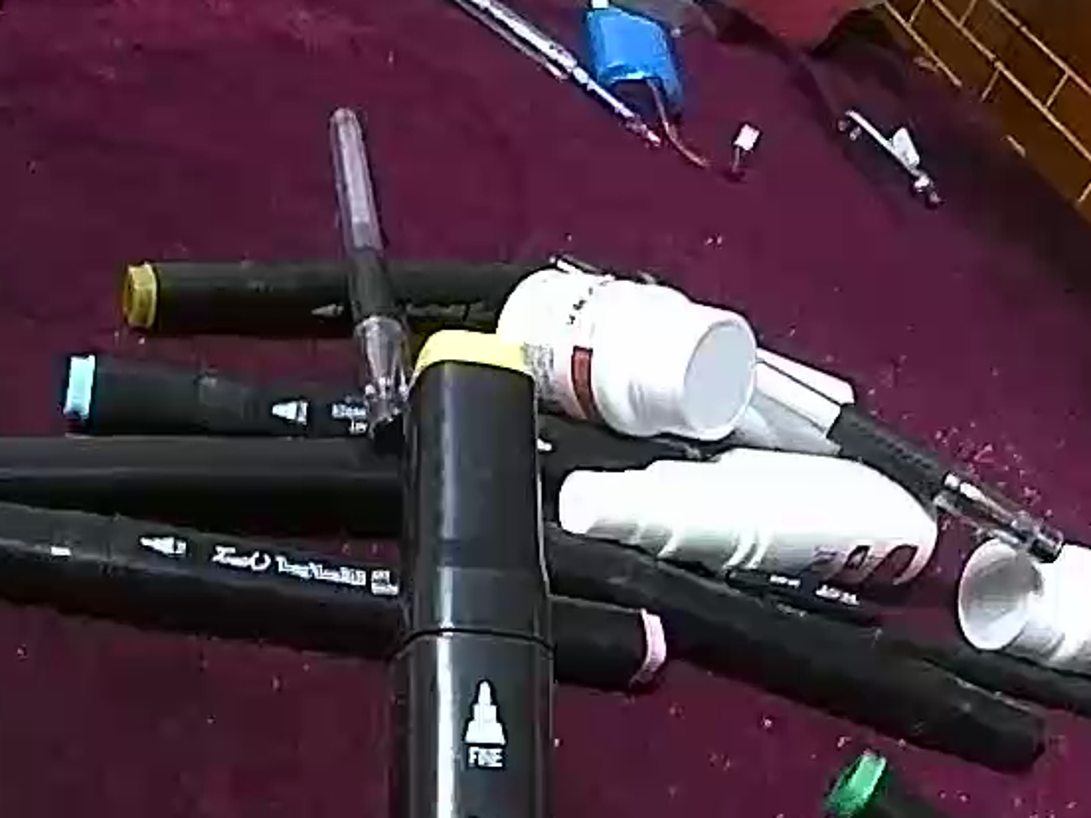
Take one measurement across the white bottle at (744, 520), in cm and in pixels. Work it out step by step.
Real size: about 2.8 cm
Edges: (739, 568), (754, 450)
Size in pixels = sqrt((754 - 739)^2 + (568 - 450)^2) = 119 px
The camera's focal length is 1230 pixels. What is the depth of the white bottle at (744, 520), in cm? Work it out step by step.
Distance = focal length * real size / size in pixels = 1230 * 2.8 / 119 = 28.9 cm
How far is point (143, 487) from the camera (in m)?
0.224
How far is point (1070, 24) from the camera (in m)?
1.074
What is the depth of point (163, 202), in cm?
30.5
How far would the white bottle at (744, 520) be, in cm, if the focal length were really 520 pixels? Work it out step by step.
Distance = focal length * real size / size in pixels = 520 * 2.8 / 119 = 12.2 cm
